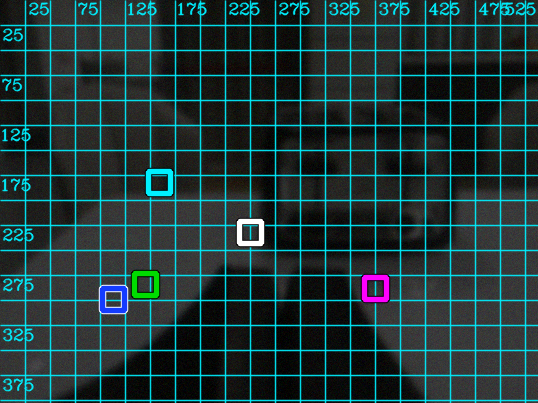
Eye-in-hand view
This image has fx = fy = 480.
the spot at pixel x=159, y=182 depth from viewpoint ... 1691 millimeters
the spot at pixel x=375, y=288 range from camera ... 563 millimeters
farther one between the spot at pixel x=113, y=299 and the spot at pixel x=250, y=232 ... the spot at pixel x=250, y=232
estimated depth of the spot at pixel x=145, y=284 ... 589 millimeters
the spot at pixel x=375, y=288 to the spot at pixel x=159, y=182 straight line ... 1245 millimeters
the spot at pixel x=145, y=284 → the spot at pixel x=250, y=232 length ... 207 millimeters
